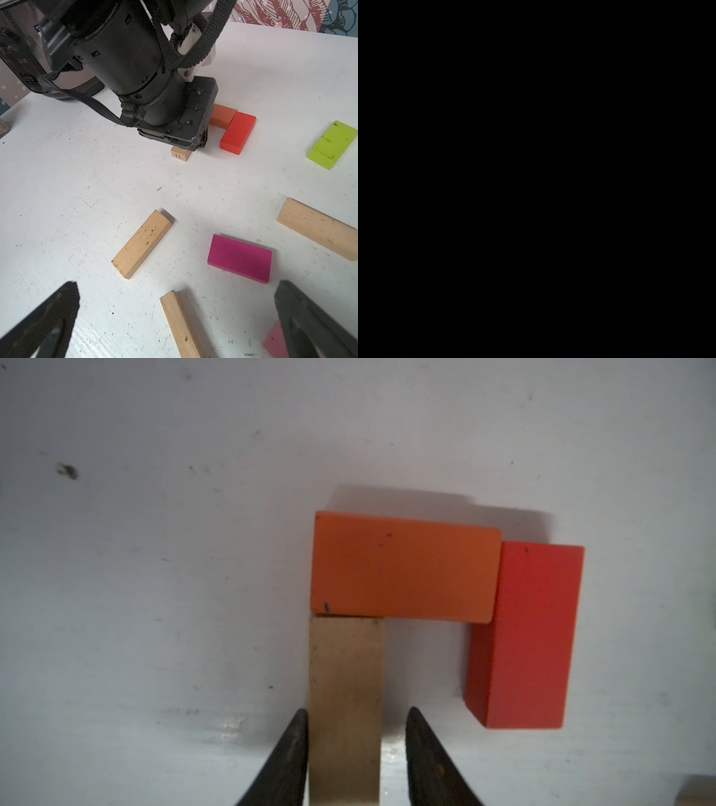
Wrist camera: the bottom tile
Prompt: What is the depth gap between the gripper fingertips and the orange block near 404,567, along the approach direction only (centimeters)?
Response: 0.9 cm.

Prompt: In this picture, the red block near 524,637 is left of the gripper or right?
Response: Right.

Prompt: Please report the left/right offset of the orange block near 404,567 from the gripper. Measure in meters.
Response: 0.015 m to the right.

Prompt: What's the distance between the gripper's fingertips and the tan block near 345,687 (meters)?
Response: 0.022 m.

